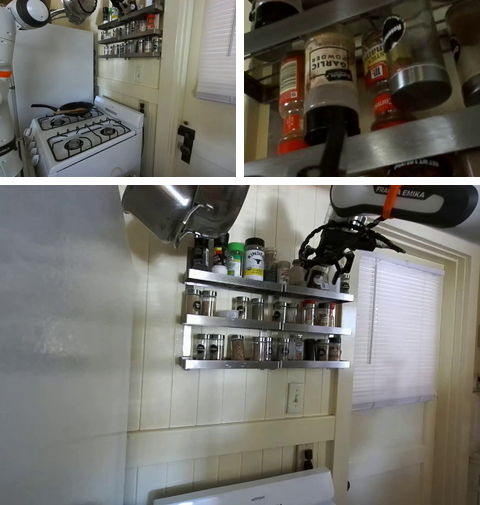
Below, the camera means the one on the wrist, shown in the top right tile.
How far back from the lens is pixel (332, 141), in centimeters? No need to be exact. About 14 cm.
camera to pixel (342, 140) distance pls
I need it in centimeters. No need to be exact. About 14 cm.
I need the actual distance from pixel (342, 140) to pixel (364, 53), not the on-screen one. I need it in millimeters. About 179 mm.
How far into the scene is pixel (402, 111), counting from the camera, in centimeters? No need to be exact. About 27 cm.
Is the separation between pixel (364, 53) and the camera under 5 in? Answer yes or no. No.
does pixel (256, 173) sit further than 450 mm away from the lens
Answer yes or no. No.
